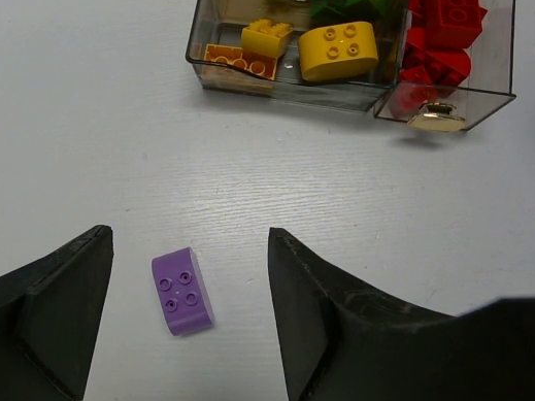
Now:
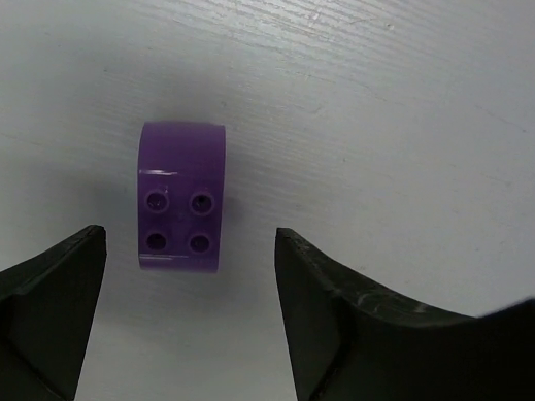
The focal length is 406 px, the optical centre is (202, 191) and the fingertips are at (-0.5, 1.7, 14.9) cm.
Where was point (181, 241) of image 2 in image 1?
[182, 300]
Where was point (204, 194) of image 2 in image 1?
[185, 271]
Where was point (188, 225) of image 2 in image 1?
[183, 290]
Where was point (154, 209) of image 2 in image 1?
[164, 288]
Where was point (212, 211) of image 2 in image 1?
[191, 279]
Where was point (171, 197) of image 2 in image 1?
[171, 278]
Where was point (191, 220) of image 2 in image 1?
[183, 286]
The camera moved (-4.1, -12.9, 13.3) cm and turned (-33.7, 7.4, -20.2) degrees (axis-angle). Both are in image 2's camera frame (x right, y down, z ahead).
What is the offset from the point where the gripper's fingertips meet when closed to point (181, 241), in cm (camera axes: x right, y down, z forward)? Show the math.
In image 1: (182, 300)
Lens distortion: small
Corrected for the turn = (182, 300) rotated by (33.7, -7.4, 20.2) degrees = (133, 34)
Shift in y = 34 - 241 = -207 px
Pixels from centre = 34 - 191 = -157 px
Depth = (focal length * move down - pixels from centre * move ahead) / shift = (406 * (-12.9) - (-157) * 13.3) / (-207) = (-5237.4 - (-2088.1)) / (-207) = -3149.3 / (-207) = 15.2 cm
Right of the camera = (x - centre x) * depth / focal length = (181 - 202) * 15.2 / 406 = -0.8 cm
Down from the camera = (y - centre y) * depth / focal length = (241 - 191) * 15.2 / 406 = 1.9 cm
Offset = (right, down, depth) - fingertips = (-0.8, 1.9, 15.2) - (-0.5, 1.7, 14.9) = (-0.3, 0.2, 0.3) cm
Between the fingers? yes
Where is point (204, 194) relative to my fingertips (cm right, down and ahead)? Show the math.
In image 1: (185, 271)
Lens distortion: small
Corrected for the turn = (185, 271) rotated by (33.7, -7.4, 20.2) degrees = (145, 4)
Shift in y = 4 - 194 = -190 px
Pixels from centre = 4 - 191 = -187 px
Depth = (focal length * move down - pixels from centre * move ahead) / shift = (406 * (-12.9) - (-187) * 13.3) / (-190) = (-5237.4 - (-2487.1)) / (-190) = -2750.3 / (-190) = 14.5 cm
Right of the camera = (x - centre x) * depth / focal length = (204 - 202) * 14.5 / 406 = 0.1 cm
Down from the camera = (y - centre y) * depth / focal length = (194 - 191) * 14.5 / 406 = 0.1 cm
Offset = (right, down, depth) - fingertips = (0.1, 0.1, 14.5) - (-0.5, 1.7, 14.9) = (0.6, -1.6, -0.4) cm
Between the fingers? maybe
